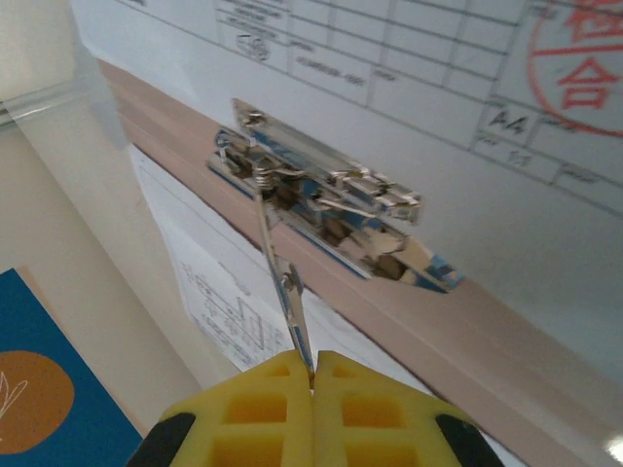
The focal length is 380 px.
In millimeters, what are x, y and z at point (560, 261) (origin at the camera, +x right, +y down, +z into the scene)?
(48, 5, 73)

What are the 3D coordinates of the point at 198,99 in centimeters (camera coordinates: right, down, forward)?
(-4.1, -4.9, 14.1)

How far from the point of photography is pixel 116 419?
68.5cm

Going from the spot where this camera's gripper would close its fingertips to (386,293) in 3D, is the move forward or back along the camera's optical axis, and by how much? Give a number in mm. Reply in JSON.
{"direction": "forward", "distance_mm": 24}

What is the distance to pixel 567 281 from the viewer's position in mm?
74

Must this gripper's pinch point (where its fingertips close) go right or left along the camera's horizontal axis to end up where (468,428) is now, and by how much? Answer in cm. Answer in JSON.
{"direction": "right", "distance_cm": 2.3}

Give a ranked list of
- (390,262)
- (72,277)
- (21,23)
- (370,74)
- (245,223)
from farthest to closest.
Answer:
(72,277) → (21,23) → (245,223) → (390,262) → (370,74)

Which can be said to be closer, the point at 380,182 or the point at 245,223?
the point at 380,182

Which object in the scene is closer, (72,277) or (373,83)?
(373,83)

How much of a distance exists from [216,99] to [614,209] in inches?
4.54

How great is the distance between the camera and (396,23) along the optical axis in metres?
0.07

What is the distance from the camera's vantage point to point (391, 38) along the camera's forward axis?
2.89 inches

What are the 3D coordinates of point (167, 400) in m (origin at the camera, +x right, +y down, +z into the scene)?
(-0.272, 0.320, 0.729)

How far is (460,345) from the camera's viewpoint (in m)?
0.11

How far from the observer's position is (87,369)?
67.3 cm

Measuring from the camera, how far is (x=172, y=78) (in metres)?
0.15

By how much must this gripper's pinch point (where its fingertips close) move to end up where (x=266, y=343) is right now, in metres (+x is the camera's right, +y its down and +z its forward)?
(-0.029, 0.038, 0.153)

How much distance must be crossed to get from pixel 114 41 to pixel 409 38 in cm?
15.0

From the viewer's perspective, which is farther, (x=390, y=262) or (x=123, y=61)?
(x=123, y=61)

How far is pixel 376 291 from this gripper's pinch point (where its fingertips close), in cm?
3.8

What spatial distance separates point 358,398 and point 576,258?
1.89 inches

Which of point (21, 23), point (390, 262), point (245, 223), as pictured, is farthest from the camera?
point (21, 23)

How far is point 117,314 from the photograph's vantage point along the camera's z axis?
705 mm

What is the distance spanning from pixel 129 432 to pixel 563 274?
80.8 centimetres

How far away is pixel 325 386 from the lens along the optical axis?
72 mm

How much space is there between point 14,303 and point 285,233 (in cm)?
70.5
